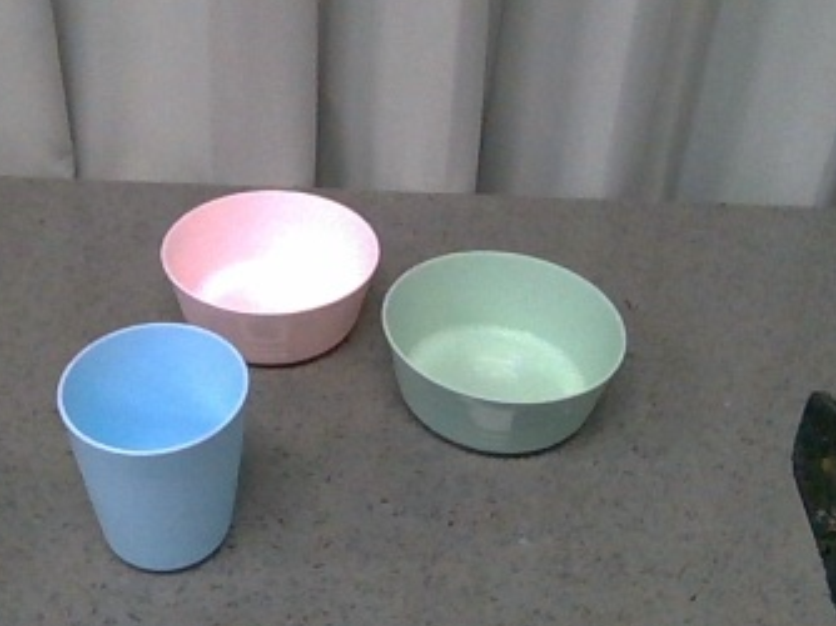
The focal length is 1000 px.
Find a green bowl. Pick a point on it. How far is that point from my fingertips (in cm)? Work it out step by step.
Where the fingertips would meet: pixel (362, 419), depth: about 10.0 cm
Green bowl: pixel (509, 344), depth: about 54.7 cm
Forward = object depth - fingertip depth = 54.7 - 10.0 = 44.7 cm
Right of the fingertips: about 11.5 cm
Down from the fingertips: about 5.9 cm
Straight-line distance = sqrt(forward^2 + right^2 + down^2) = sqrt(44.7^2 + 11.5^2 + 5.9^2) = 46.5 cm
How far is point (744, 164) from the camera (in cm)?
70.7
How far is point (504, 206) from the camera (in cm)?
68.4
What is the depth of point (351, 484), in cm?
46.5
